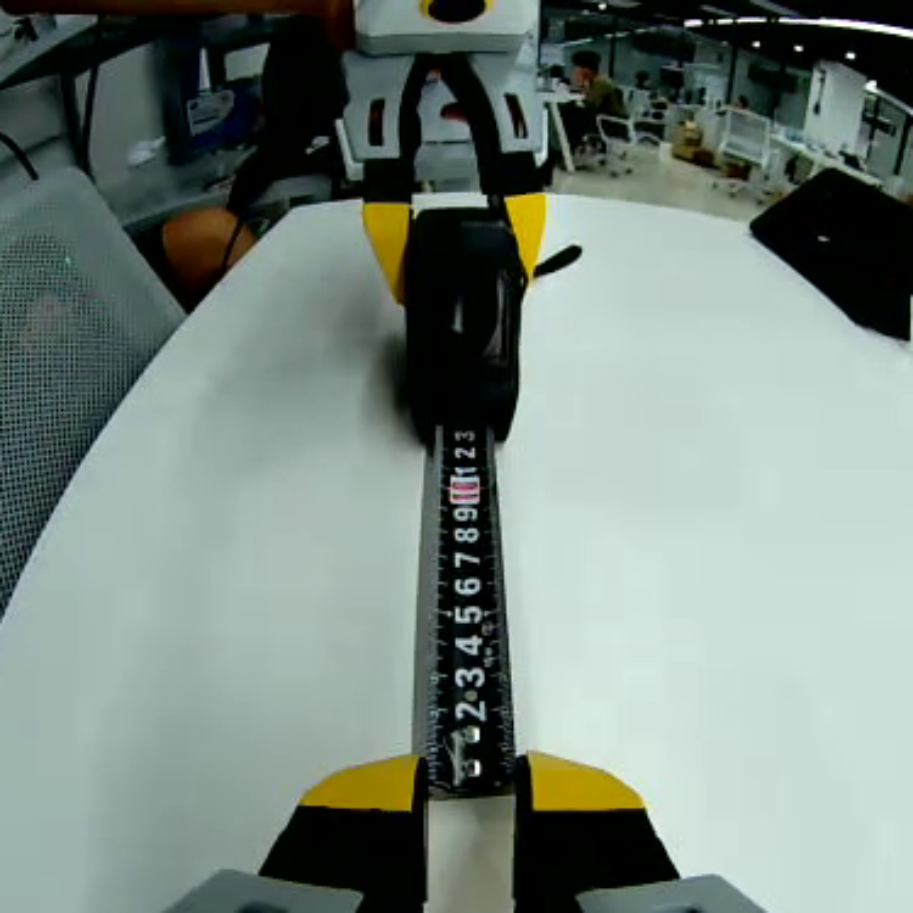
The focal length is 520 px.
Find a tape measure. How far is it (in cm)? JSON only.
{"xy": [463, 643], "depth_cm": 14.3}
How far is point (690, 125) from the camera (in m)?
3.38
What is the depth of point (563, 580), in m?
0.17
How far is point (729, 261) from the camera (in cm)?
38.9
